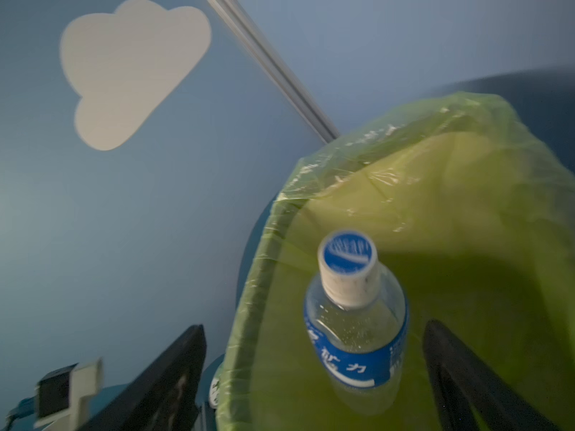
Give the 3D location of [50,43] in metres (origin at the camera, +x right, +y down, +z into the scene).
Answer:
(-0.381, -0.260, 0.401)

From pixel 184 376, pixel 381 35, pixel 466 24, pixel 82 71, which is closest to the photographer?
pixel 184 376

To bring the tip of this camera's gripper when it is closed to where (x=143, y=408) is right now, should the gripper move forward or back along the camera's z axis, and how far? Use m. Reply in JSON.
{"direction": "back", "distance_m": 0.024}

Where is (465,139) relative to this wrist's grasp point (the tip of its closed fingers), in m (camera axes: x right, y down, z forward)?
(0.139, -0.102, 0.085)

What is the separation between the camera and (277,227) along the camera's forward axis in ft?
0.972

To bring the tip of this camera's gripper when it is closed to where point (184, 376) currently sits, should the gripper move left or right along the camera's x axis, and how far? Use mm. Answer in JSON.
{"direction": "left", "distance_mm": 43}

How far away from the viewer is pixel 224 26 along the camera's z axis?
0.455m

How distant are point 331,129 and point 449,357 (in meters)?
0.536

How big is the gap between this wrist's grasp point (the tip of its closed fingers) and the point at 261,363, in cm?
15.0

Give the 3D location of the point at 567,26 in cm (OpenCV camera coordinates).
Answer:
(21.0, -13.2, 15.6)

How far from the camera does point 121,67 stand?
0.436m

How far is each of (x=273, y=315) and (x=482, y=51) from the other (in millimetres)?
317

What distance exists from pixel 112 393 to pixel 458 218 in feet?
2.554

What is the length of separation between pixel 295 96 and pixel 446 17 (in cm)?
33.8

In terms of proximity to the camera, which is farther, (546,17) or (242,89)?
(242,89)

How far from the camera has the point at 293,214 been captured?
0.298 metres

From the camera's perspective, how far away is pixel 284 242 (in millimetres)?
295

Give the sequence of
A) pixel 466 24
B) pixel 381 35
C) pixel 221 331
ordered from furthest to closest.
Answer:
1. pixel 221 331
2. pixel 381 35
3. pixel 466 24

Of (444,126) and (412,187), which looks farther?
(412,187)

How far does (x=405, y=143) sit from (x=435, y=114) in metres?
0.033

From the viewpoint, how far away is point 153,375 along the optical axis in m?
0.078

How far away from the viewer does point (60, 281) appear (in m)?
0.503

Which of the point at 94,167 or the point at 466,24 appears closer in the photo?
the point at 466,24

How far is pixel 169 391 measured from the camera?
86mm

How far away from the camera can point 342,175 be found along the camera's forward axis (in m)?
0.255

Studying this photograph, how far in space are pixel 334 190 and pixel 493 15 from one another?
7.87 inches

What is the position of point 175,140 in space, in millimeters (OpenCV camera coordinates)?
(-223, -142, 494)
